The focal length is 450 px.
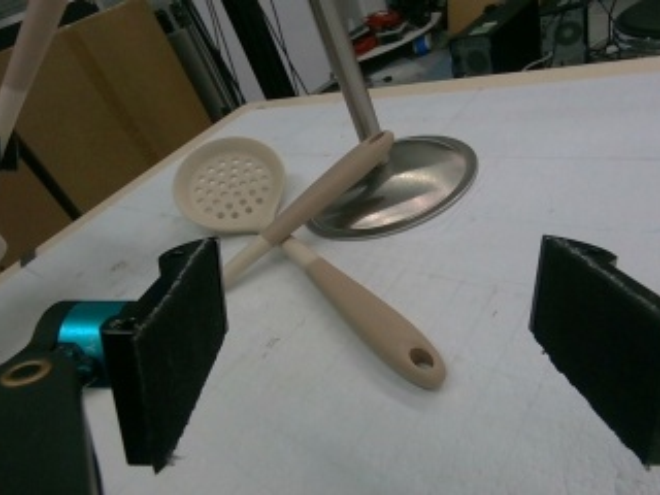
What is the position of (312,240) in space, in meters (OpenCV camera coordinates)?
(-0.013, -0.006, 0.341)

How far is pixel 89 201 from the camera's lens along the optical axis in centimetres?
191.0

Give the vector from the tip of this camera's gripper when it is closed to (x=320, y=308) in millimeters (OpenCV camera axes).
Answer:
(-15, 31, 162)

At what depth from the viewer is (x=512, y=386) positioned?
19.1 centimetres

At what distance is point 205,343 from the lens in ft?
0.296

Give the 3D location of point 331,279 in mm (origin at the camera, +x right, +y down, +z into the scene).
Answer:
(1, 19, 267)

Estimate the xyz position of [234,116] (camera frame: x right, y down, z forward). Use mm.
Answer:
(-155, -211, 723)

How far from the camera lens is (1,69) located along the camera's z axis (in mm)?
1664

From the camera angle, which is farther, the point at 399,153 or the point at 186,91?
the point at 186,91

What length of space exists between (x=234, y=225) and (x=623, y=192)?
284 millimetres

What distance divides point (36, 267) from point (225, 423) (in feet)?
1.331

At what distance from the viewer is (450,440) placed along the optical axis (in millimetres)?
182

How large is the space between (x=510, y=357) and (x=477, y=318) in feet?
0.095

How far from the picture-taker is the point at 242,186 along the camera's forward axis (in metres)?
0.414

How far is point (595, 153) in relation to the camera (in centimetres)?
29.9

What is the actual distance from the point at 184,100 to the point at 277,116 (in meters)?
1.728

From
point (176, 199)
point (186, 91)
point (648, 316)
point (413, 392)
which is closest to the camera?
point (648, 316)

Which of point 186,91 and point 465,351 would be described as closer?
point 465,351

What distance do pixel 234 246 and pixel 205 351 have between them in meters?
0.294

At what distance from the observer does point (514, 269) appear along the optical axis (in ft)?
0.798

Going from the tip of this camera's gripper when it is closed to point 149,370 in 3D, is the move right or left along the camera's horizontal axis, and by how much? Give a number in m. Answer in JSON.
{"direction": "left", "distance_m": 0.037}

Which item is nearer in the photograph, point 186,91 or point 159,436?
point 159,436

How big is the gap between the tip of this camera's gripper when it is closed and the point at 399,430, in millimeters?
111

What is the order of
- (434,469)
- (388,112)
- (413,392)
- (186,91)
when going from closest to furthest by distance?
1. (434,469)
2. (413,392)
3. (388,112)
4. (186,91)

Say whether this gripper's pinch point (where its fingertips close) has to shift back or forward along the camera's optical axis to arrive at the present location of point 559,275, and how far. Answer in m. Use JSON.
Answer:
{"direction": "back", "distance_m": 0.022}

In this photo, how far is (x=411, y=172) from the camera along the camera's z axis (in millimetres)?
346

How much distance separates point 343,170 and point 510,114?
176 millimetres
